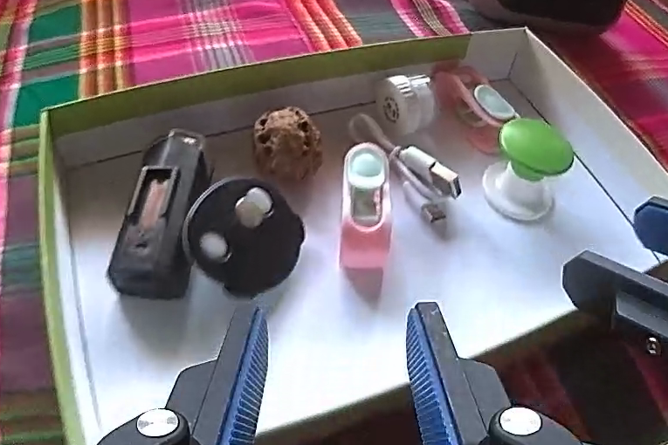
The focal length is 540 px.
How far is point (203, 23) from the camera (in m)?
0.303
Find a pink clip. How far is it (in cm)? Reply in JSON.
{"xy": [366, 214], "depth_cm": 19.5}
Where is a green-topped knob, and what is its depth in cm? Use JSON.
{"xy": [532, 157], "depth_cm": 20.7}
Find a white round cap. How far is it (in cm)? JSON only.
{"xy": [405, 105], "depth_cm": 23.3}
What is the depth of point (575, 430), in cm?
16.4
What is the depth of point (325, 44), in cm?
29.9
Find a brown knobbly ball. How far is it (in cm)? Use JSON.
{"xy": [287, 141], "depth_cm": 20.7}
